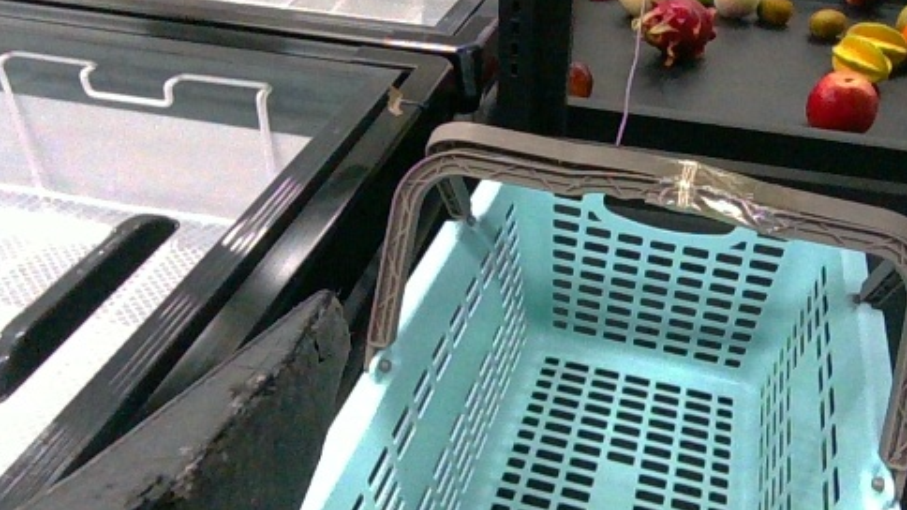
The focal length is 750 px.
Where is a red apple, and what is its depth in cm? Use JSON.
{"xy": [842, 102], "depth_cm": 105.7}
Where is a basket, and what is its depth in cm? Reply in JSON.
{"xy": [623, 417], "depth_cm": 64.1}
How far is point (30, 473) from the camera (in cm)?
38.4
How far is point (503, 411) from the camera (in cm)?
63.4
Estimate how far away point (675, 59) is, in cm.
123.1
